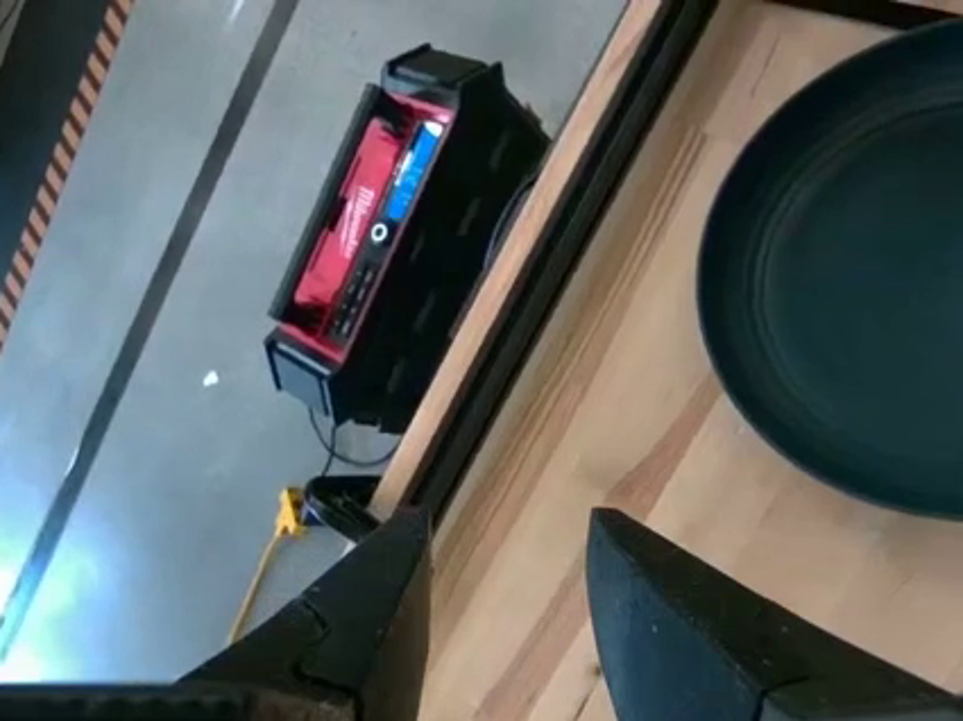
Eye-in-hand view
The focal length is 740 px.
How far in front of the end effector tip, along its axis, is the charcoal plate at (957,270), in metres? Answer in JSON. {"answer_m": 0.21}
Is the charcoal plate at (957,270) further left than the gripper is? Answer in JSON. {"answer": false}
